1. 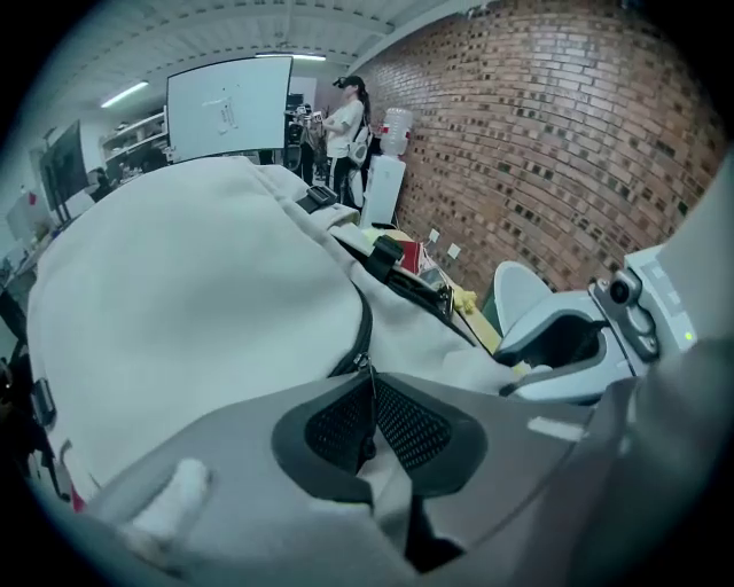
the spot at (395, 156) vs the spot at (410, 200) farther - the spot at (410, 200)
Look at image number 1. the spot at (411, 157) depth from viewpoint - 1.44 meters
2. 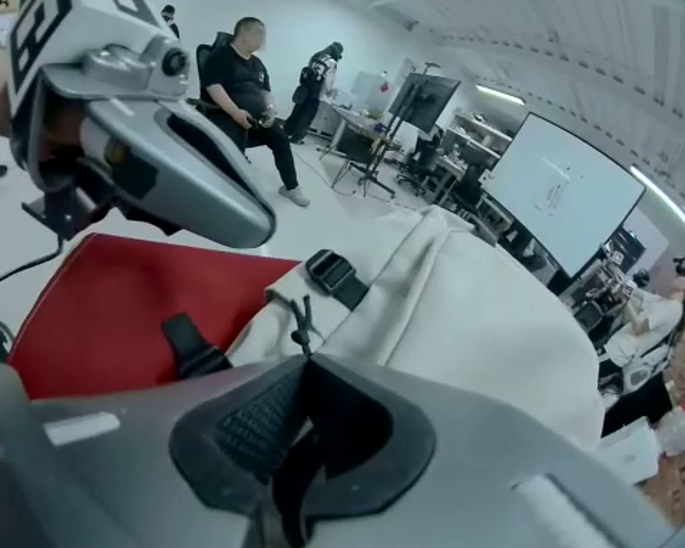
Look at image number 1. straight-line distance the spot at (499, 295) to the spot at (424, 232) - 1.20 meters
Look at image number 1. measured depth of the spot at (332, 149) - 1.35 meters
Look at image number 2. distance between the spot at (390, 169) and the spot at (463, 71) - 2.88 meters
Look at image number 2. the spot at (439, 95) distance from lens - 1.92 meters
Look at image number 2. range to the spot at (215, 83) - 0.93 meters
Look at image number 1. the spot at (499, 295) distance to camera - 0.44 meters
